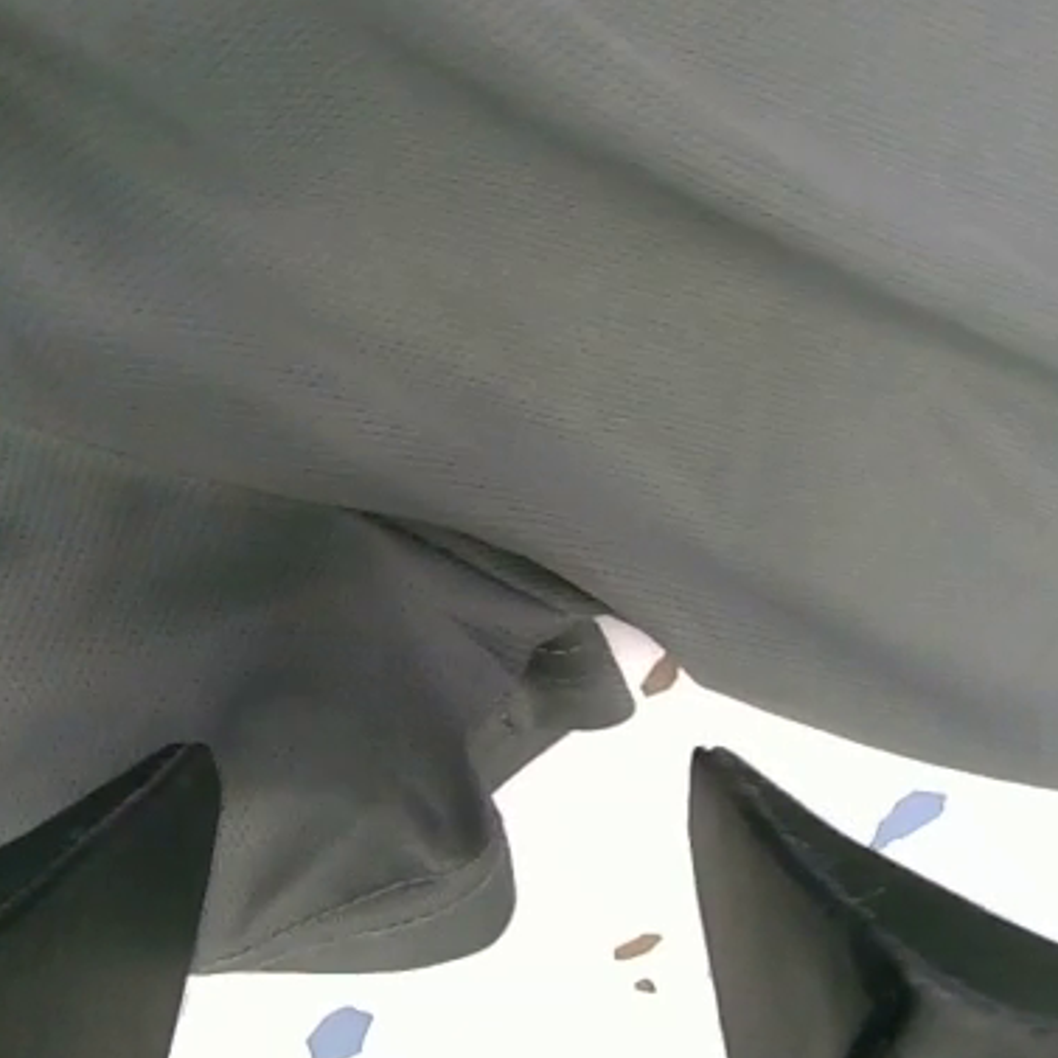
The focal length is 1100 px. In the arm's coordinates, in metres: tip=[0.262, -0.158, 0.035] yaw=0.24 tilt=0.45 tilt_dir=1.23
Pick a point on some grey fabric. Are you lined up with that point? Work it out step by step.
Grey fabric: pixel (868, 284)
Spot straight below the gripper: (414, 676)
Offset right in the picture ~ 0.071 m
Offset up in the picture ~ 0.056 m
Picture right, in the arm's axes = (cos(yaw), sin(yaw)) = (cos(0.24), sin(0.24)) = (0.971, 0.238)
Picture up, in the arm's axes = (-sin(yaw), cos(yaw)) = (-0.238, 0.971)
Move = offset right * picture right + offset up * picture up = 0.071 * (0.971, 0.238) + 0.056 * (-0.238, 0.971) = (0.056, 0.071) m
New position = tip + move = (0.262, -0.158) + (0.056, 0.071) = (0.318, -0.087) m
Distance to move = sqrt(0.056**2 + 0.071**2) = 0.090 m
Lined up (within 0.02 m)? 0.090 >= 0.02, so no
